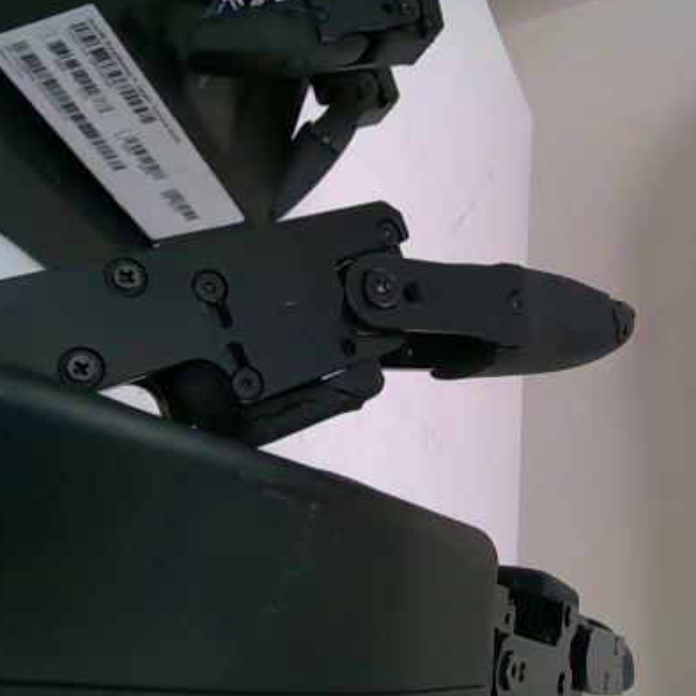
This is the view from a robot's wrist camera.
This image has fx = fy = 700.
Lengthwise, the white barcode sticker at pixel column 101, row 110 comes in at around 8.3 cm.
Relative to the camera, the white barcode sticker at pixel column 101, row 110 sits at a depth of 21.2 cm.
